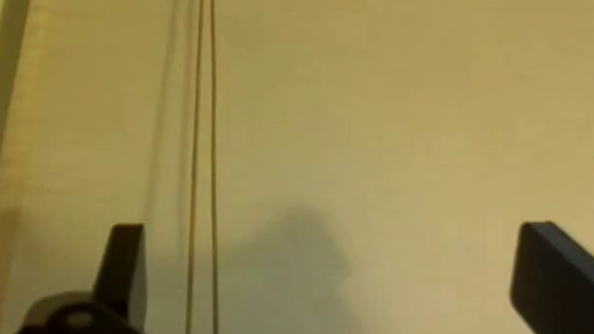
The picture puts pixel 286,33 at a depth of 11.0 inches.
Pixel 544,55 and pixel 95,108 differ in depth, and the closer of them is pixel 95,108.
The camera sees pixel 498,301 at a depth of 9.6 inches.
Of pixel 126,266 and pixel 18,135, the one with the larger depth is pixel 18,135.
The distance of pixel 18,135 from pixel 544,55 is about 8.4 inches.
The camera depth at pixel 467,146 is 10.6 inches.
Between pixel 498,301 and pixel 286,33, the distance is 5.0 inches.
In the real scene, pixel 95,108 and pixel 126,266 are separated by 5.3 inches, point to point.
